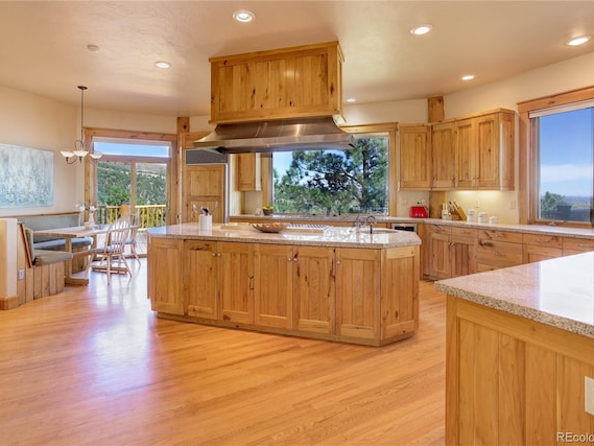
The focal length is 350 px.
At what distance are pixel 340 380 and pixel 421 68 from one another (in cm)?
380

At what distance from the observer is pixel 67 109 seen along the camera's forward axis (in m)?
6.04

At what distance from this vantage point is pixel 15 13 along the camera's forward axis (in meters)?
3.03

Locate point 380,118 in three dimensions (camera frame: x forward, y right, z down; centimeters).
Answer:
(588, 138, -173)

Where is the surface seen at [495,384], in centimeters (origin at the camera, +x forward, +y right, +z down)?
(122, 68, 56)

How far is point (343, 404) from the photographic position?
2.09 meters

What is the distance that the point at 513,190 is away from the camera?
476 centimetres

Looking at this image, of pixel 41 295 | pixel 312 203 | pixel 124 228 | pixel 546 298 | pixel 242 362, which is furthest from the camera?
pixel 312 203

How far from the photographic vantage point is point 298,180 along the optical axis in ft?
21.3

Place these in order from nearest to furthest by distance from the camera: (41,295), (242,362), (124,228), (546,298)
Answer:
(546,298), (242,362), (41,295), (124,228)

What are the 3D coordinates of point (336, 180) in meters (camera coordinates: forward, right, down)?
(6.28, 0.70, -0.76)

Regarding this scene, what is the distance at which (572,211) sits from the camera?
4.27 meters

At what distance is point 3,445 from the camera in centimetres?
170

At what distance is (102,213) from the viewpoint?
22.2 ft

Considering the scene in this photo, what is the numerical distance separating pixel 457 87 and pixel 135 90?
15.6ft

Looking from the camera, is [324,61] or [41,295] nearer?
[324,61]

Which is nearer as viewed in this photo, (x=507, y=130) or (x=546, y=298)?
(x=546, y=298)

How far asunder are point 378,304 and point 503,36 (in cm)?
293

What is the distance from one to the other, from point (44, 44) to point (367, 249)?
3906 mm

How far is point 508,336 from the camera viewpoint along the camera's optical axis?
119cm

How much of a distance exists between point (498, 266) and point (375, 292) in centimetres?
231

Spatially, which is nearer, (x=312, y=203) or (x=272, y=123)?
(x=272, y=123)

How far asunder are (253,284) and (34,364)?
5.64ft
